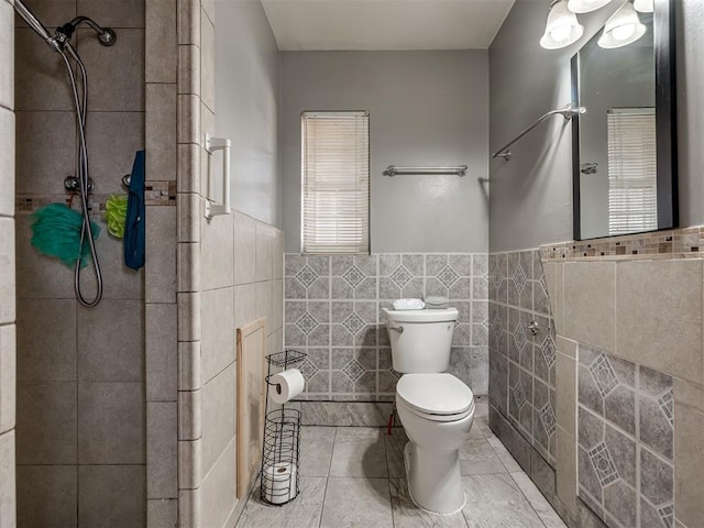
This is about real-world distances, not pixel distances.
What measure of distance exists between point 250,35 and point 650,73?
1.70 metres

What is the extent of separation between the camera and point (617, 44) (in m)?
1.30

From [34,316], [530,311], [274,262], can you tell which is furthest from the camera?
[274,262]

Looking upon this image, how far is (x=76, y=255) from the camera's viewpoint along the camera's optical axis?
1.39 metres

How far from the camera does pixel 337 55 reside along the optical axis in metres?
2.60

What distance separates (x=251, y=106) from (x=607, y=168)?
5.23 feet

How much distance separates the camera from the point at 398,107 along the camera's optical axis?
103 inches

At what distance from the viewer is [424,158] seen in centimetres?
260

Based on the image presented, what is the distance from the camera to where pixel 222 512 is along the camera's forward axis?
1.44 m

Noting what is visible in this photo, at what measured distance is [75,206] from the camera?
1411mm

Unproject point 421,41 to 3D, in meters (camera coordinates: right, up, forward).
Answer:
(0.46, 1.48, 2.50)

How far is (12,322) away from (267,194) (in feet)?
5.42

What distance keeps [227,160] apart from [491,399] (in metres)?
2.22

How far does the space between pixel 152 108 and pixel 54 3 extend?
26.5 inches

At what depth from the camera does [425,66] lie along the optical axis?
260 centimetres

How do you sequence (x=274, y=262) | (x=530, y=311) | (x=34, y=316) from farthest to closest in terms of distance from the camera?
(x=274, y=262) → (x=530, y=311) → (x=34, y=316)

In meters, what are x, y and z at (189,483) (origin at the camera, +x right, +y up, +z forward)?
(-0.52, -0.70, 1.21)

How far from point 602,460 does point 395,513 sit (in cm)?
88

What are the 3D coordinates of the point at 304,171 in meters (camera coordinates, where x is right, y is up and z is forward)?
(-0.33, 0.65, 2.64)

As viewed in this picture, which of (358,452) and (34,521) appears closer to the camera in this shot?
(34,521)

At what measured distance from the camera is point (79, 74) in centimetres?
139

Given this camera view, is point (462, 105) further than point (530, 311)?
Yes
